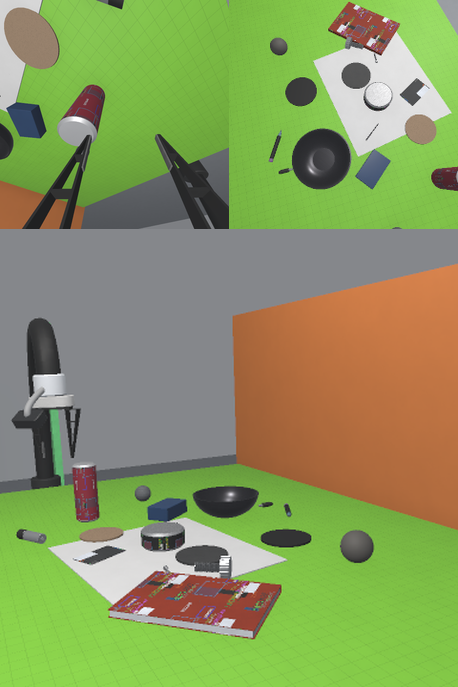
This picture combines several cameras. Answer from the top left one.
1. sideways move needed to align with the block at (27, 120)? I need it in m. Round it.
0.22 m left
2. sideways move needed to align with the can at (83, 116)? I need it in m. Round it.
0.05 m left
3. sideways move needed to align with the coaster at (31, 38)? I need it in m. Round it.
0.16 m left
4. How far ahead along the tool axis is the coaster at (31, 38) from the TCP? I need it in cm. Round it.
about 14 cm
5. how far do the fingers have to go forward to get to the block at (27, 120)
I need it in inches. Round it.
about 5 in
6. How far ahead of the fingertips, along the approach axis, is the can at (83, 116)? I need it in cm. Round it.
about 2 cm
